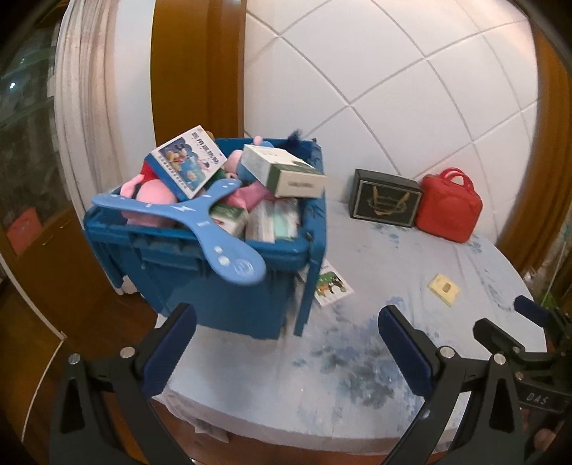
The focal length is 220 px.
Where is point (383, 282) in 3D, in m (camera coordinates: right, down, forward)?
(0.281, 0.121, 0.584)

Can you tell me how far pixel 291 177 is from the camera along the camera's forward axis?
266 millimetres

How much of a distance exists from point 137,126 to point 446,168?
1616 millimetres

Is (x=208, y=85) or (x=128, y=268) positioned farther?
(x=208, y=85)

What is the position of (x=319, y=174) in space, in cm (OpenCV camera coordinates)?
(4.5, -8.8, 28.4)

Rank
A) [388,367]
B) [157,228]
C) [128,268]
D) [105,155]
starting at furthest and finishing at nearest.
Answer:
[105,155]
[388,367]
[128,268]
[157,228]

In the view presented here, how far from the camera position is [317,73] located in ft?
2.178

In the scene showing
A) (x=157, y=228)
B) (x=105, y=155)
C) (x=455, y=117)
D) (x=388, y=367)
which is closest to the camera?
(x=157, y=228)

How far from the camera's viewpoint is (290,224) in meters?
0.324

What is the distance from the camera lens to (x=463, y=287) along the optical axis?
1.807 ft

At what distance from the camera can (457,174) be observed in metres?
0.644

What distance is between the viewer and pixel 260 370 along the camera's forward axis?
1.260ft

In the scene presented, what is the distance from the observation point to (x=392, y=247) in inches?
27.94

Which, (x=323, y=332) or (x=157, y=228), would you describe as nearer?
(x=157, y=228)

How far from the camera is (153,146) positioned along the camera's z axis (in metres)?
1.025

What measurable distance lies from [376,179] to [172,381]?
34.39 inches

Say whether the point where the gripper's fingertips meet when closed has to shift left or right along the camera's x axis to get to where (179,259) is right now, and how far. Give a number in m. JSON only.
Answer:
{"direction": "left", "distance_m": 0.142}

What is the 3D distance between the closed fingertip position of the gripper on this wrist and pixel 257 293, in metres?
0.189

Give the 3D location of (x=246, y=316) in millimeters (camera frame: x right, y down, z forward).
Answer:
(-69, 135, 371)

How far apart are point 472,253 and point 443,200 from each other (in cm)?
29.1

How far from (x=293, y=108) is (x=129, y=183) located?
2.355ft

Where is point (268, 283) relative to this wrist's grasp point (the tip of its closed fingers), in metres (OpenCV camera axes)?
(-0.022, 0.023, 0.160)

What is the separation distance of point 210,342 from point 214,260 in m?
0.318

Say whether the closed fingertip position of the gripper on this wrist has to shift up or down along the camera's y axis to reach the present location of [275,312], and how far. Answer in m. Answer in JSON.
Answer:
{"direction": "down", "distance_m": 0.082}

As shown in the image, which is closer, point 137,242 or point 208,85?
point 137,242

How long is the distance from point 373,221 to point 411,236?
0.552ft

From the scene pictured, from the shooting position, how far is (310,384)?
1.188 feet
